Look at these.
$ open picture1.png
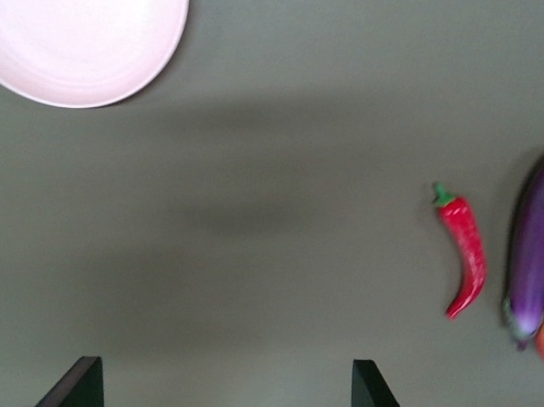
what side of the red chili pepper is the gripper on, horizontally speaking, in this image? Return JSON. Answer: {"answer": "left"}
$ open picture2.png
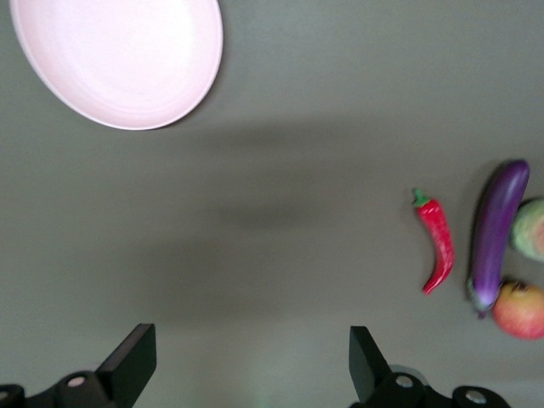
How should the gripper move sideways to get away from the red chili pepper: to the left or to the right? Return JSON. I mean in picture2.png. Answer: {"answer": "left"}
